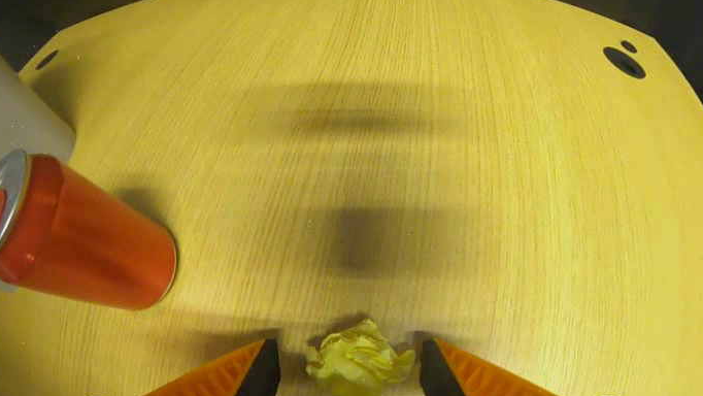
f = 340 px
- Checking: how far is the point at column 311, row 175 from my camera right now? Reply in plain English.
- Somewhere near 0.19m.
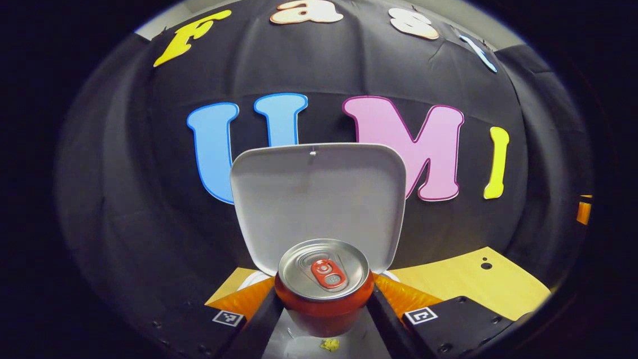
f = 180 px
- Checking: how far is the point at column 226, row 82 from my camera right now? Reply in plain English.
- Somewhere near 0.38m.
